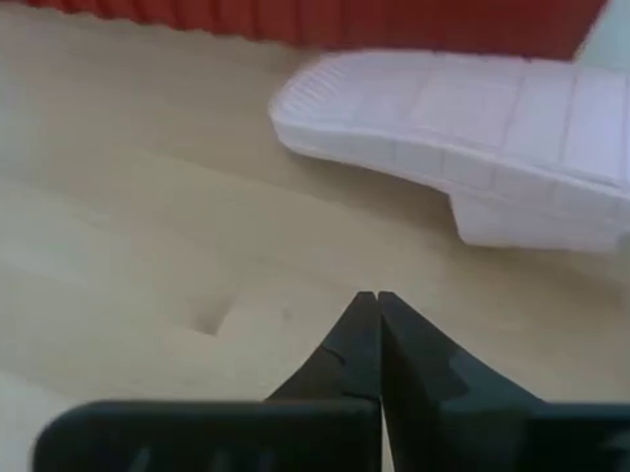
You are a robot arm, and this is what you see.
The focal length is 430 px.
1. Can you tell me which is farther away, point column 63, row 85 or point column 450, row 146?
Point column 63, row 85.
2. What's the camera's distance to point column 603, row 193 in millimeters? Roughly is fine.
The depth is 164 mm.
3. Is point column 137, row 129 out past 400 mm from the camera?
Nope.
4. In this picture, how far from the camera is point column 109, row 357 in millimeters? Roughly is fine.
Maybe 220 mm.
5. So which is further, point column 335, row 196 or point column 570, row 85?
Point column 335, row 196 is further away.
